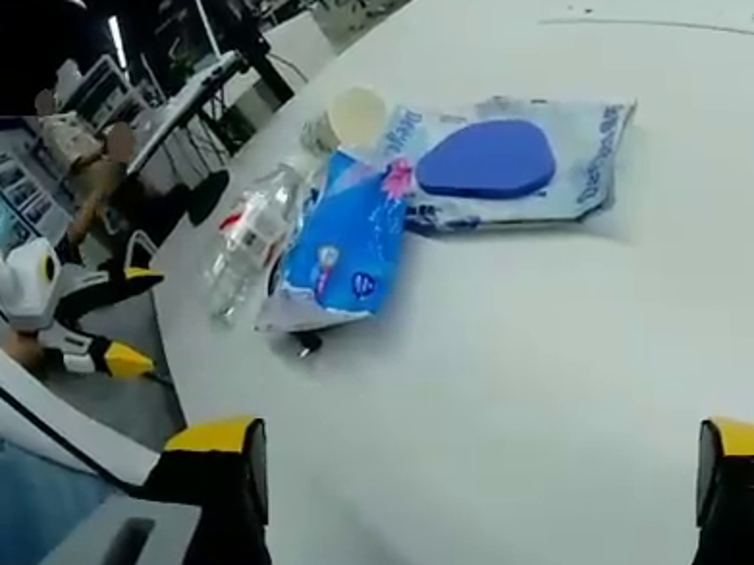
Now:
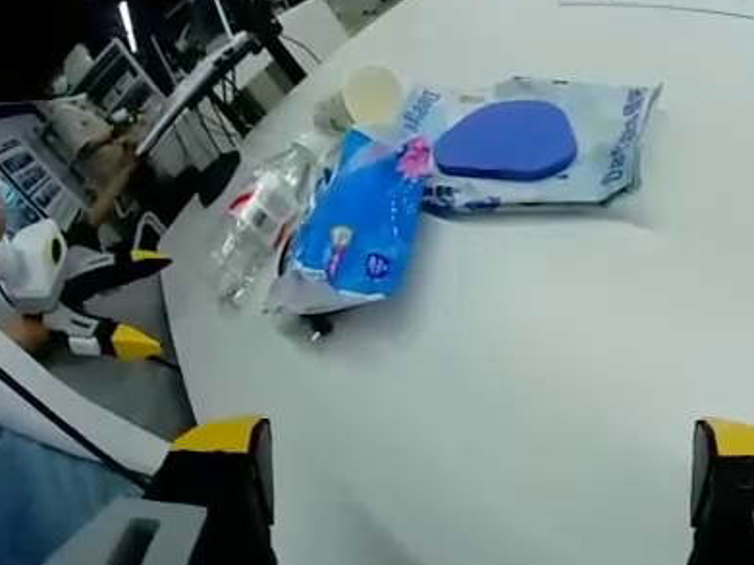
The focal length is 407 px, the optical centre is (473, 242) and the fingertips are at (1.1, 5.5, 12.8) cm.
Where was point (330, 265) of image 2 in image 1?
[318, 284]
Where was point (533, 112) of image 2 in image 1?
[512, 131]
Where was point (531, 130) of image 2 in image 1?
[510, 149]
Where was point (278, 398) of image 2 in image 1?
[270, 410]
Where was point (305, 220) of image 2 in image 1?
[293, 240]
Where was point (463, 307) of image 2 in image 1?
[447, 322]
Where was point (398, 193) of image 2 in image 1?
[382, 213]
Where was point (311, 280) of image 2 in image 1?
[299, 299]
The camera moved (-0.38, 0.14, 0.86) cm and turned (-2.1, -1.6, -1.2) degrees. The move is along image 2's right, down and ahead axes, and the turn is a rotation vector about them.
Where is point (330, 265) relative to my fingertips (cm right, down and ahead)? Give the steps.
Same point in image 1: (318, 284)
Lens distortion: small
With the camera's turn undone = (318, 284) rotated by (2.1, 1.6, 1.2) degrees = (331, 266)
Disparity in x = 331 - 330 = 1 px, too small to triangulate
Estimated depth ~ 23.4 cm
Right of the camera ~ -8.6 cm
Down from the camera ~ 1.4 cm
From the fingertips = (right, down, depth) - fingertips = (-8.6, 1.4, 23.4) - (1.1, 5.5, 12.8) = (-9.7, -4.1, 10.6) cm
Would closing now pinch that exact spot? no
